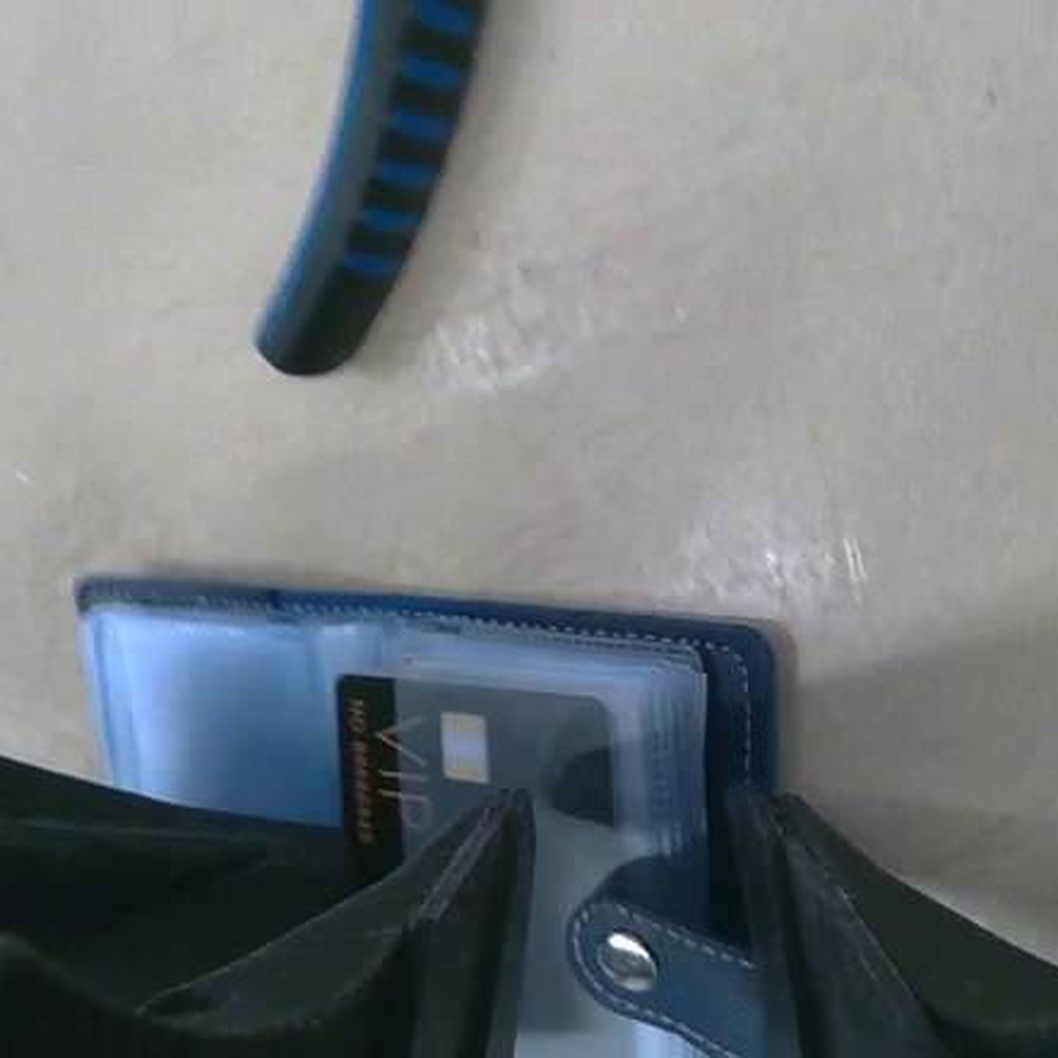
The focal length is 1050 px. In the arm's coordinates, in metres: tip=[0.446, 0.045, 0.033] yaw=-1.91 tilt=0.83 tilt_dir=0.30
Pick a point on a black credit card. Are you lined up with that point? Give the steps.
Black credit card: at (450, 744)
Going straight down, the gripper lands at: (666, 761)
Offset right in the image ≈ -0.037 m
Offset up in the image ≈ -0.003 m
Image right, in the arm's axes = (cos(yaw), sin(yaw)) = (cos(-1.91), sin(-1.91)) = (-0.333, -0.943)
Image up, in the arm's axes = (-sin(yaw), cos(yaw)) = (0.943, -0.333)
Move = offset right × image right + offset up × image up = -0.037 × (-0.333, -0.943) + (-0.003) × (0.943, -0.333) = (0.009, 0.036) m
New position = tip + move = (0.446, 0.045) + (0.009, 0.036) = (0.455, 0.081) m
Distance to move = √(0.009² + 0.036²) = 0.037 m
Lined up (within 0.02 m)? 0.037 ≥ 0.02, so no
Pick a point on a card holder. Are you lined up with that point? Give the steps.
Card holder: at (239, 672)
Going straight down, the gripper lands at: (666, 761)
Offset right in the image ≈ -0.098 m
Offset up in the image ≈ -0.001 m
Image right, in the arm's axes = (cos(yaw), sin(yaw)) = (cos(-1.91), sin(-1.91)) = (-0.333, -0.943)
Image up, in the arm's axes = (-sin(yaw), cos(yaw)) = (0.943, -0.333)
Move = offset right × image right + offset up × image up = -0.098 × (-0.333, -0.943) + (-0.001) × (0.943, -0.333) = (0.032, 0.093) m
New position = tip + move = (0.446, 0.045) + (0.032, 0.093) = (0.478, 0.138) m
Distance to move = √(0.032² + 0.093²) = 0.098 m
Lined up (within 0.02 m)? 0.098 ≥ 0.02, so no
